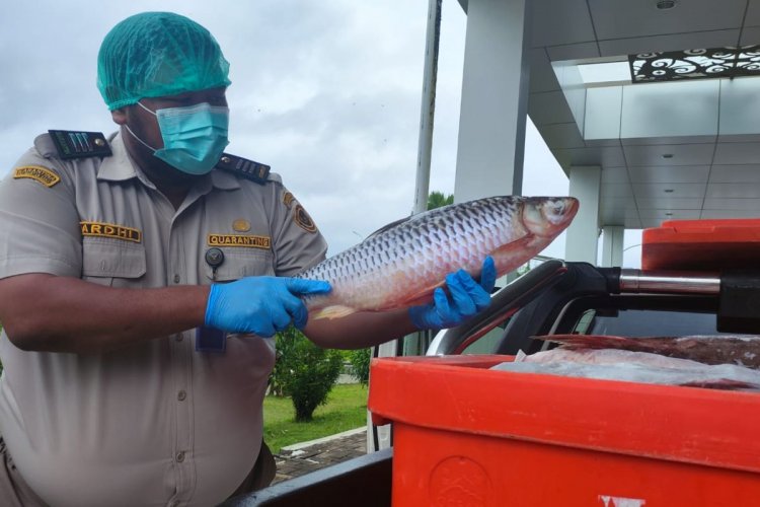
Query: How far from the camera would you say the blue latex glove seen at x=260, y=304 is? Round it.
Result: 1.4 meters.
Query: For a 0.084 meters opening, is the blue surgical mask seen at x=191, y=136 narrow enough? (yes/no)
Result: No.
Query: What is the true 3D distance from the blue latex glove seen at x=260, y=304 to the blue surgical mask seen at x=191, y=136? Round it.
Result: 0.3 meters.
